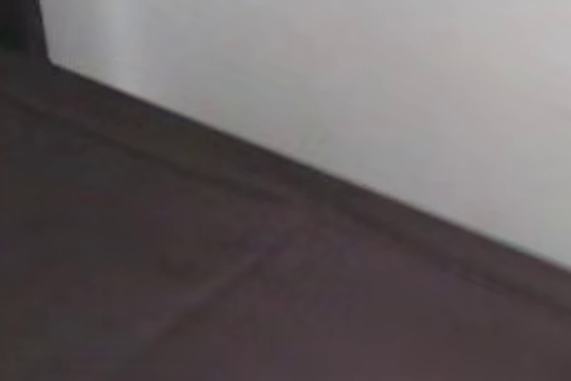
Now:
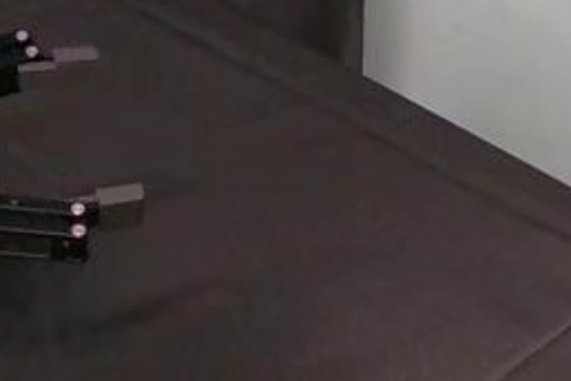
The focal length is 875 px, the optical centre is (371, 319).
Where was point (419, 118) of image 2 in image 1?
[83, 87]
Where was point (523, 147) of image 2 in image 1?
[243, 129]
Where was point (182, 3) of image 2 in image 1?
out of view
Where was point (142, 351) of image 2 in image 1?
out of view
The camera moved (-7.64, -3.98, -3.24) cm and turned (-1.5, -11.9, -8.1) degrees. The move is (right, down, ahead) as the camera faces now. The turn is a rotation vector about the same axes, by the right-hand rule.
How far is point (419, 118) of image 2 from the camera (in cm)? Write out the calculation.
Same point in image 1: (83, 87)
Lens distortion: small
With the camera's turn undone = (83, 87) rotated by (1.5, 11.9, 8.1) degrees = (307, 48)
Disparity in x = 307 - 419 = -112 px
Pixels from centre = 307 - 371 = -64 px
Depth = (focal length * move right - pixels from centre * move ahead) / disparity = (875 * (-7.64) - (-64) * (-3.24)) / (-112) = (-6685 - 207.36) / (-112) = -6892.36 / (-112) = 61.5 cm
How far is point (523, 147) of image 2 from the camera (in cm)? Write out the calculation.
Same point in image 1: (243, 129)
Lens distortion: small
With the camera's turn undone = (243, 129) rotated by (1.5, 11.9, 8.1) degrees = (455, 103)
Disparity in x = 455 - 523 = -68 px
Pixels from centre = 455 - 371 = 84 px
Depth = (focal length * move right - pixels from centre * move ahead) / disparity = (875 * (-7.64) - 84 * (-3.24)) / (-68) = (-6685 - (-272.16)) / (-68) = -6412.84 / (-68) = 94.3 cm
